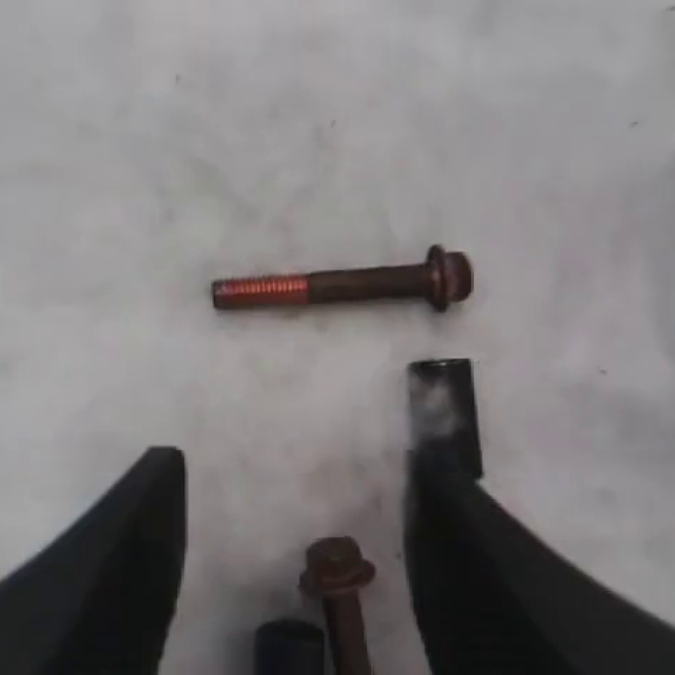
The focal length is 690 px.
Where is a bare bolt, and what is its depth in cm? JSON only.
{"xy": [442, 280], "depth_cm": 19.7}
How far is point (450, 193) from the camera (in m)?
0.217
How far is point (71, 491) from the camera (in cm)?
18.3
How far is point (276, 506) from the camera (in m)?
0.193
